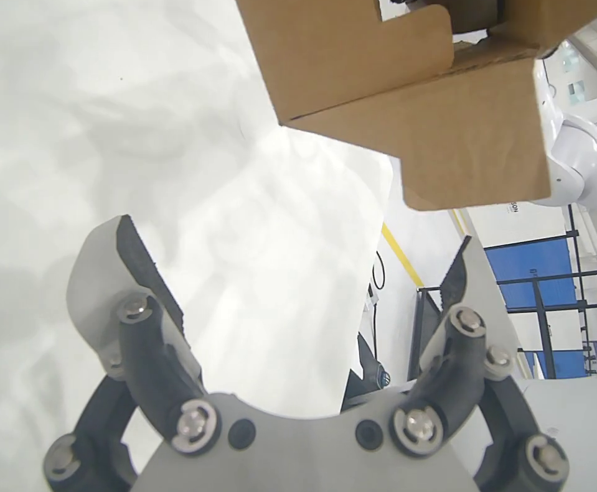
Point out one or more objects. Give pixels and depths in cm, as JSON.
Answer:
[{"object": "carton", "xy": [414, 46], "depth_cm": 7.7}]

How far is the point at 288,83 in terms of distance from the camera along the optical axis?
0.10 metres

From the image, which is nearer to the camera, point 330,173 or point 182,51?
point 182,51

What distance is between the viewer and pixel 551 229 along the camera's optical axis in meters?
3.02

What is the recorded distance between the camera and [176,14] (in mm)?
252

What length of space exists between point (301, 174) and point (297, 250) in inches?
3.87

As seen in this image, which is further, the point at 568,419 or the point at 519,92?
the point at 568,419

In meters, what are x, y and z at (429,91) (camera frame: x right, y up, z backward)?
(0.037, 0.044, -0.079)

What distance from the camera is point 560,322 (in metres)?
3.35

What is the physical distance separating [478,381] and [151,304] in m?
0.08

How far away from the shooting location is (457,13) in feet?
0.30

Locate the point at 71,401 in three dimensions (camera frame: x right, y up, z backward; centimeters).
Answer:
(-12.4, -8.5, -16.5)

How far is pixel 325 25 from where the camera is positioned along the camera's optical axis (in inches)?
3.21

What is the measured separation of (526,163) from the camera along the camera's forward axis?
0.256 feet

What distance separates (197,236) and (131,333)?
0.595ft

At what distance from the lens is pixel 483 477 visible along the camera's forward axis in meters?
0.07

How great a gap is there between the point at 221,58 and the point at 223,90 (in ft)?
0.12

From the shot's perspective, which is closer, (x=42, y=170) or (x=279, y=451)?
(x=279, y=451)
